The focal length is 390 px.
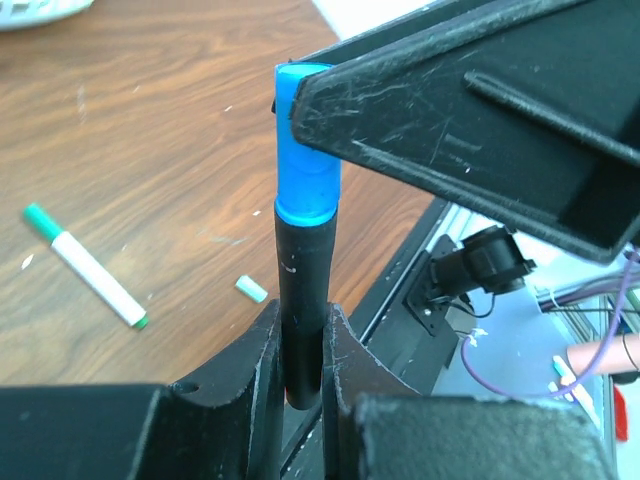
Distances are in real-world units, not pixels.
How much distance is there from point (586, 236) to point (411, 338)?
1.439 ft

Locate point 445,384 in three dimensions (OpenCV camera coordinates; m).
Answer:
(0.159, 0.189, 0.518)

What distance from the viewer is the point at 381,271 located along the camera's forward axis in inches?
21.13

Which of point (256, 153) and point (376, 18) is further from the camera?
point (376, 18)

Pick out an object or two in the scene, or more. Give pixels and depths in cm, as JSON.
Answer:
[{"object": "black pen", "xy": [303, 300], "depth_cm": 10.6}, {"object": "blue cap", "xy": [307, 150], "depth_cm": 8.3}]

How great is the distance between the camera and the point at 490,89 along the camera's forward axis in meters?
0.08

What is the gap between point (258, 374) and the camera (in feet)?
0.27

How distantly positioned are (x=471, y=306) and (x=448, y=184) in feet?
1.96

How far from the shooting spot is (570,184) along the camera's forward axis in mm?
96

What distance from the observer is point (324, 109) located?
7.6 centimetres

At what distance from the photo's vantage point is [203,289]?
0.36 metres

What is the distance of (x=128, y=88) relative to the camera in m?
0.39

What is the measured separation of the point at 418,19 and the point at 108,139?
348mm

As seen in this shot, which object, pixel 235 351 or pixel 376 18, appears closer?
pixel 235 351

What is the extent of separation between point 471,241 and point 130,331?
423mm

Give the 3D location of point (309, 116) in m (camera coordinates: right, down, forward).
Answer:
(-0.003, -0.025, 0.077)

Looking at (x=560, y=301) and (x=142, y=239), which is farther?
(x=560, y=301)

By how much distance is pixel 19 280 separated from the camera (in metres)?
0.27
